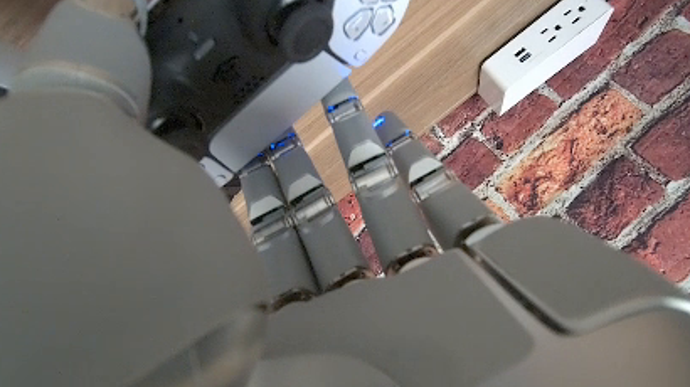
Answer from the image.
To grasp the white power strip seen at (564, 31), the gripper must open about 6.5 cm.
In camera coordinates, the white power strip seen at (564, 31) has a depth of 41.7 cm.
